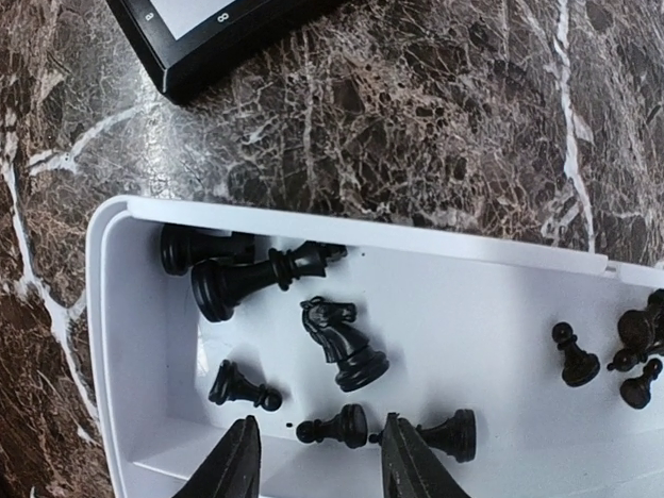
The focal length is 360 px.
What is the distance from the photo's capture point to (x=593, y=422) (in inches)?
4.72

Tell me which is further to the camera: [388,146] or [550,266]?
[388,146]

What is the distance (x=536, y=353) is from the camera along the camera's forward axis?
0.383ft

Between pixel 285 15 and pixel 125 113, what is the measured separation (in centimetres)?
6.9

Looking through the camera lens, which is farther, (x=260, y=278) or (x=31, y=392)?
(x=31, y=392)

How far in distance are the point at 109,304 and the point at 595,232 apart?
0.166m

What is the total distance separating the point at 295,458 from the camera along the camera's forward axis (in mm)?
109

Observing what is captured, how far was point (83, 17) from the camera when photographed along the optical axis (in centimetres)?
11.1

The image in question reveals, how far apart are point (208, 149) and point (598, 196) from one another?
148 mm

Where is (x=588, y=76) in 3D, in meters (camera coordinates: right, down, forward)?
(0.105, -0.070, 0.112)

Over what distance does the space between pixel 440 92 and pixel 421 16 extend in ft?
0.100

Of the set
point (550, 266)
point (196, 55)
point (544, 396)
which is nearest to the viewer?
point (550, 266)

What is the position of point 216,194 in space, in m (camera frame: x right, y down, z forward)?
(-0.039, -0.019, 0.118)

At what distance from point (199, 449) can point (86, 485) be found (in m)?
0.105

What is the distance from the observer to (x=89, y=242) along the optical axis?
0.255 ft

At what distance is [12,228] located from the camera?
12.0cm

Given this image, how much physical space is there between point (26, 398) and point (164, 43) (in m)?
0.178

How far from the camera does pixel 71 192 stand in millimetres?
119

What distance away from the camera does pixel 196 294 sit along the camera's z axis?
3.91 inches

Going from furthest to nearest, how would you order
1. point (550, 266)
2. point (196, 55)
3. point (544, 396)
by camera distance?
point (544, 396)
point (196, 55)
point (550, 266)

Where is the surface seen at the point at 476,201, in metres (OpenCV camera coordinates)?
(0.049, -0.016, 0.117)

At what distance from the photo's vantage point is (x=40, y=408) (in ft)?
0.421
